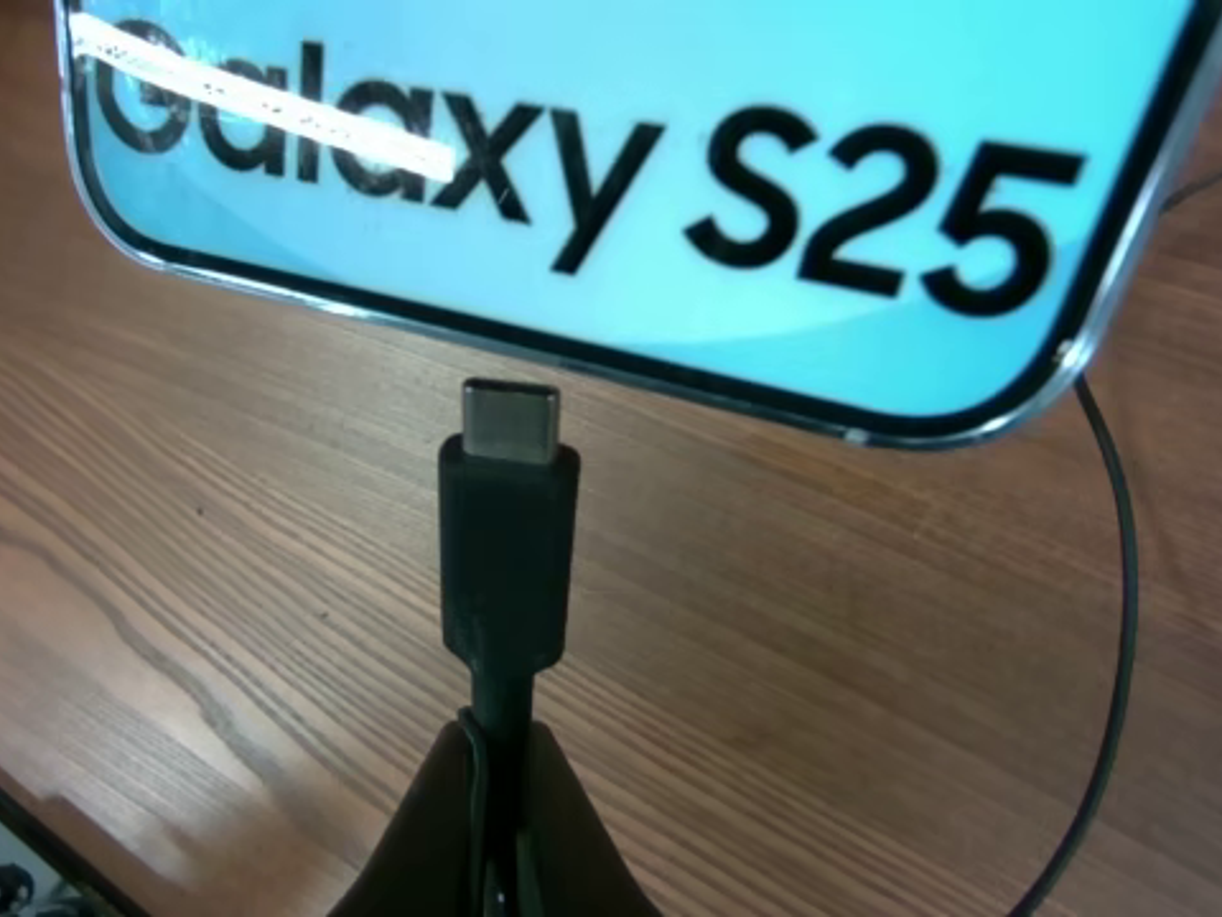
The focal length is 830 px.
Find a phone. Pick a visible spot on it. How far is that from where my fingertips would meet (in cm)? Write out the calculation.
Where the fingertips would meet: at (496, 759), depth ~ 9.5 cm
Phone: at (780, 207), depth ~ 4.8 cm
Ahead = object depth - fingertip depth = 4.8 - 9.5 = -4.7 cm
Right of the fingertips ~ 1.7 cm
Down from the fingertips ~ -4.9 cm
Straight-line distance = sqrt(ahead**2 + right**2 + down**2) = sqrt((-4.7)**2 + 1.7**2 + (-4.9)**2) = 7.0 cm
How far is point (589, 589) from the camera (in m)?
0.404
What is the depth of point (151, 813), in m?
0.451
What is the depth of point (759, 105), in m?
0.047
